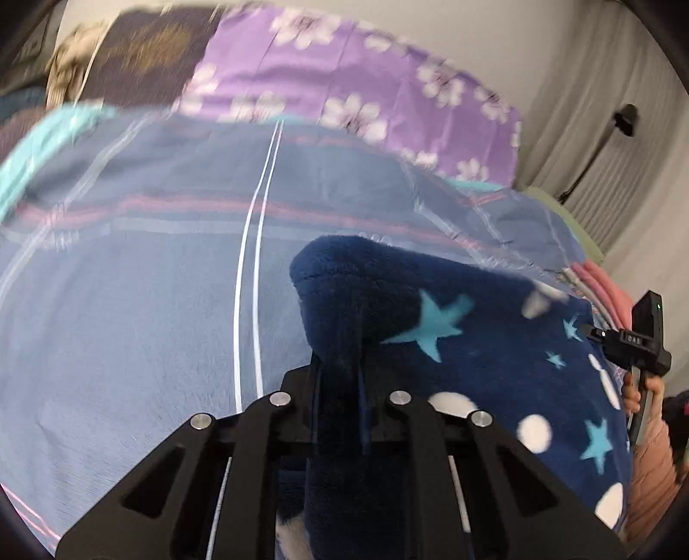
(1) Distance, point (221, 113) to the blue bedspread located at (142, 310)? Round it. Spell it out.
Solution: seventy-seven centimetres
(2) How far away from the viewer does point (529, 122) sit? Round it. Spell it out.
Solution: one hundred eight centimetres
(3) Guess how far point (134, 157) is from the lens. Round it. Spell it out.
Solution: thirty centimetres
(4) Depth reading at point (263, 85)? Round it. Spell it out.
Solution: sixty-six centimetres
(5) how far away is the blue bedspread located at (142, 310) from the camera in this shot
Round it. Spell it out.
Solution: fifteen centimetres
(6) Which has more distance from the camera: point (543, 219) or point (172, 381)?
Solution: point (543, 219)
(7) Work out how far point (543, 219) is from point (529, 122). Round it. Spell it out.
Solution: ninety-five centimetres
